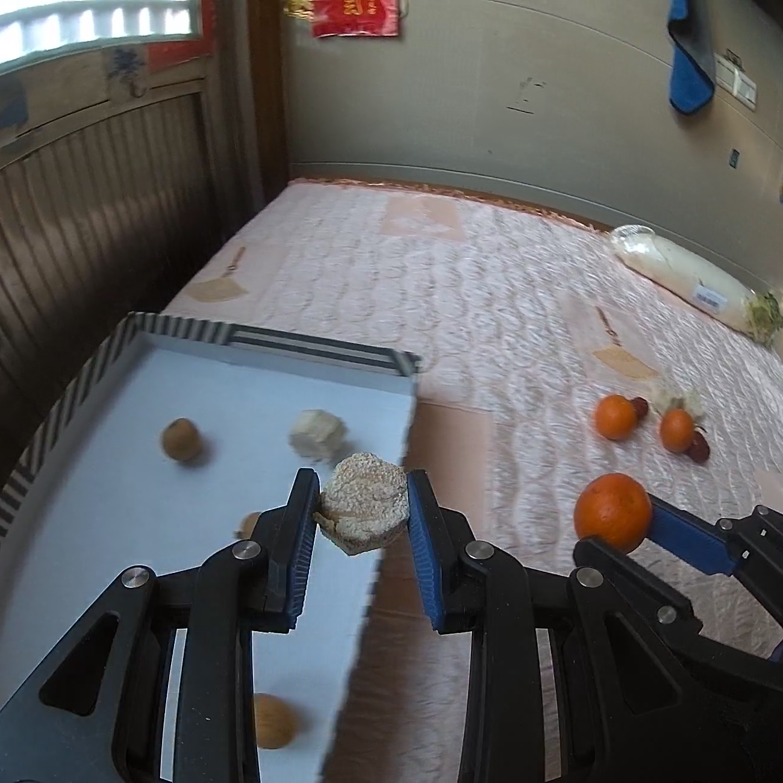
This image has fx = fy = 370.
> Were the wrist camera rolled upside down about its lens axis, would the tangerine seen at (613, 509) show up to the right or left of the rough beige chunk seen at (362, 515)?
Left
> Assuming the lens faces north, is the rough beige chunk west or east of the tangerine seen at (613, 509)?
West
